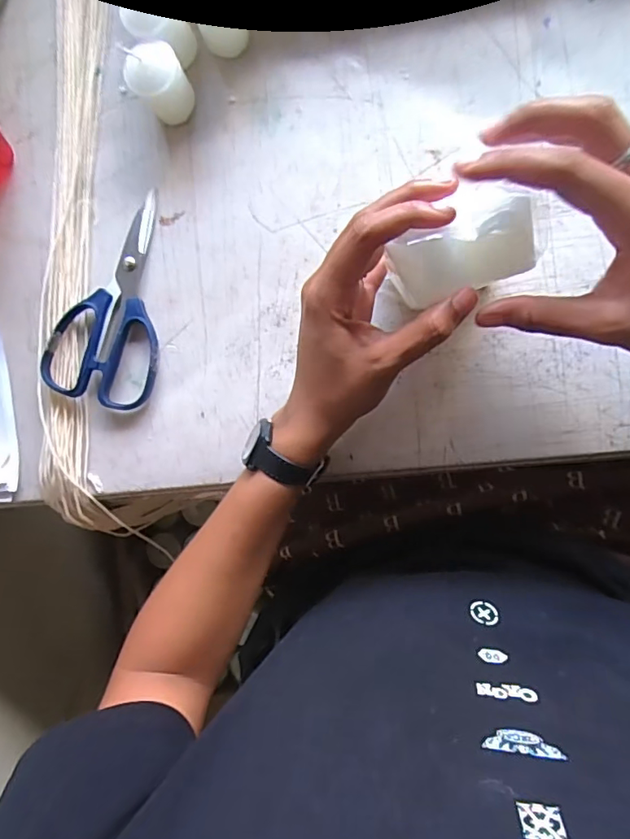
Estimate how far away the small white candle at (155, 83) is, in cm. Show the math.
Opposite edges: (137, 44), (179, 125)
Physical span parallel to the image plane ≈ 6.6 cm
Apparent span = √((179 - 137)² + (125 - 44)²) = 91 px
Focal length ≈ 520 px
Distance = focal length · physical span / apparent span = 520 · 6.6 / 91 = 37.7 cm
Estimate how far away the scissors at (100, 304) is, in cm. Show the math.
Opposite edges: (155, 200), (97, 399)
Physical span parallel to the image plane ≈ 15.8 cm
Apparent span = √((155 - 97)² + (399 - 200)²) = 207 px
Distance = focal length · physical span / apparent span = 520 · 15.8 / 207 = 39.7 cm
